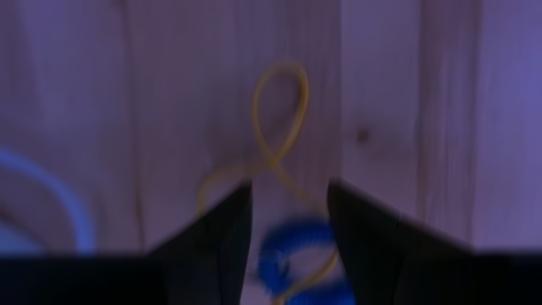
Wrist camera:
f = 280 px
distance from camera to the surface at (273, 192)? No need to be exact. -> Roughly 12cm.
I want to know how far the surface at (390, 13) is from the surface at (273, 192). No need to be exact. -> My estimate is 9cm.
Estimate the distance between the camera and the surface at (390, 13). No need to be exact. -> It's roughly 11cm from the lens.
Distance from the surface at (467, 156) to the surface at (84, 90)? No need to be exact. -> About 17cm, straight-line.
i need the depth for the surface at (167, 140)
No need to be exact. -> Roughly 12cm from the viewpoint.
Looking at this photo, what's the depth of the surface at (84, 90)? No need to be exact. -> About 12cm from the camera.
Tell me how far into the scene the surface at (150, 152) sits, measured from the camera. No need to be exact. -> 12cm, roughly.
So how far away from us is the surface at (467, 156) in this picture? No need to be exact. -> 12cm from the camera.
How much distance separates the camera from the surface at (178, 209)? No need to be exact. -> The camera is 13cm from the surface at (178, 209).
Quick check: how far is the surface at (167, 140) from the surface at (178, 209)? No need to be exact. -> approx 3cm
